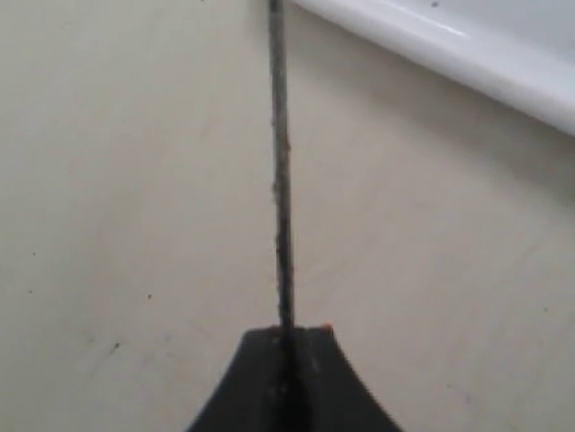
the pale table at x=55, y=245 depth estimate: 27cm.
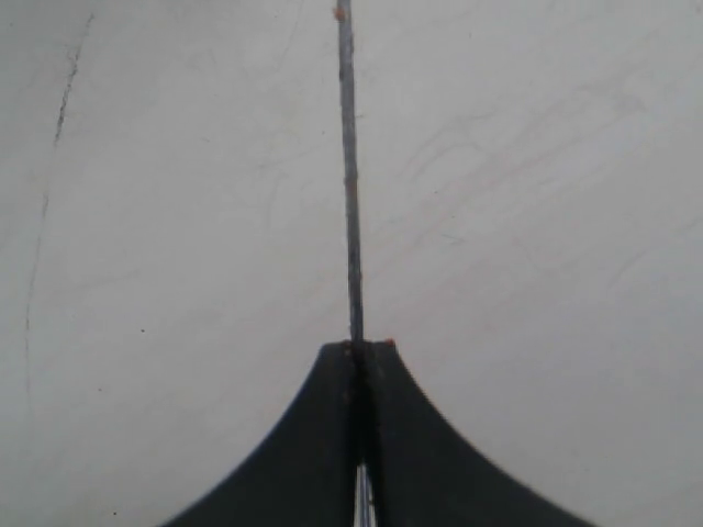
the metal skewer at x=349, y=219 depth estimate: 23cm.
